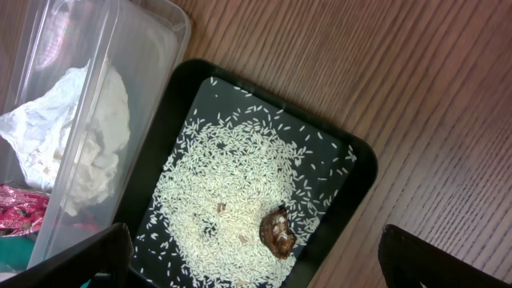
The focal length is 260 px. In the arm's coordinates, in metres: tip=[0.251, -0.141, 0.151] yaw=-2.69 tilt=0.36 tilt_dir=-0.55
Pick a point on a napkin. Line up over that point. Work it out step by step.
Napkin: at (51, 128)
Going straight down, the gripper lands at: (287, 158)
Offset right in the image ≈ -0.262 m
Offset up in the image ≈ 0.026 m
Image right, in the arm's axes = (cos(yaw), sin(yaw)) = (cos(-2.69), sin(-2.69)) = (-0.900, -0.436)
Image up, in the arm's axes = (-sin(yaw), cos(yaw)) = (0.436, -0.900)
Move = offset right · image right + offset up · image up = -0.262 · (-0.900, -0.436) + 0.026 · (0.436, -0.900) = (0.247, 0.091) m
New position = tip + move = (0.251, -0.141) + (0.247, 0.091) = (0.498, -0.050) m
Distance to move = √(0.247² + 0.091²) = 0.263 m
Lined up before moving (within 0.02 m)? 0.263 ≥ 0.02, so no
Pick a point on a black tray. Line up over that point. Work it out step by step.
Black tray: at (183, 108)
Going straight down, the gripper lands at: (287, 158)
Offset right in the image ≈ -0.105 m
Offset up in the image ≈ 0.047 m
Image right, in the arm's axes = (cos(yaw), sin(yaw)) = (cos(-2.69), sin(-2.69)) = (-0.900, -0.436)
Image up, in the arm's axes = (-sin(yaw), cos(yaw)) = (0.436, -0.900)
Move = offset right · image right + offset up · image up = -0.105 · (-0.900, -0.436) + 0.047 · (0.436, -0.900) = (0.115, 0.003) m
New position = tip + move = (0.251, -0.141) + (0.115, 0.003) = (0.366, -0.138) m
Distance to move = √(0.115² + 0.003²) = 0.115 m
Lined up before moving (within 0.02 m)? 0.115 ≥ 0.02, so no
